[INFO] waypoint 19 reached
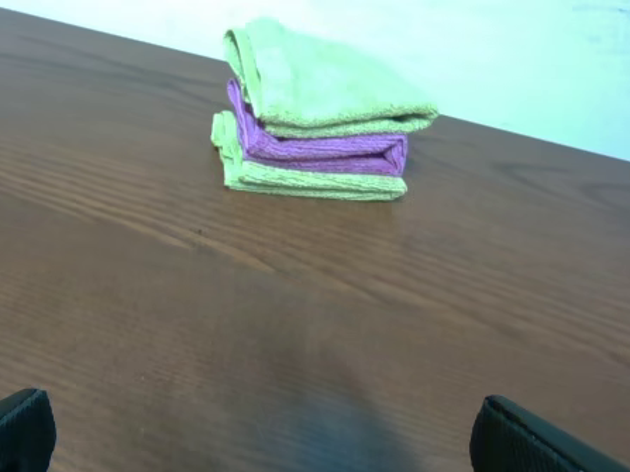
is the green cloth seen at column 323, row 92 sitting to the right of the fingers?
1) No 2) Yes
2) Yes
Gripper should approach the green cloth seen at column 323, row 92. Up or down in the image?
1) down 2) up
2) up
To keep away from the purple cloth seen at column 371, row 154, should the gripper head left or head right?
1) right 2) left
2) left
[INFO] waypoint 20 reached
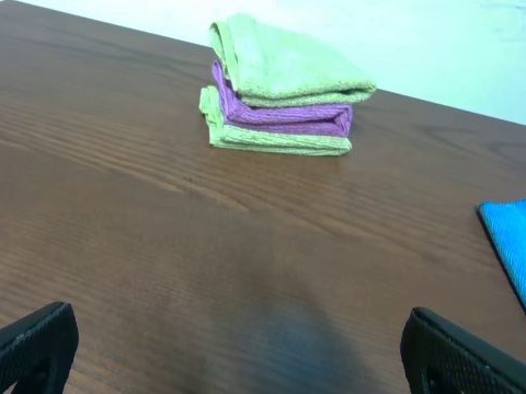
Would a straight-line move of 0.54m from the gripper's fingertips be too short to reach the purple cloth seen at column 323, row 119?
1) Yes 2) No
2) No
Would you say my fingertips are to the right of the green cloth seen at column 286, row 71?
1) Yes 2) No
2) No
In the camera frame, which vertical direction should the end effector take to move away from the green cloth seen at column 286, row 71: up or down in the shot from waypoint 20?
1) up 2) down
2) down
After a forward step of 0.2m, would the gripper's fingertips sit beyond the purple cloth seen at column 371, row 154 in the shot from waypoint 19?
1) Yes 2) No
2) No
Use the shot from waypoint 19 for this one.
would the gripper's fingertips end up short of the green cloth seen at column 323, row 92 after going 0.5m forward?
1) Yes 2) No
2) No
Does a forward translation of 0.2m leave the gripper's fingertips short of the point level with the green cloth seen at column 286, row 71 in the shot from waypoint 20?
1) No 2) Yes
2) Yes
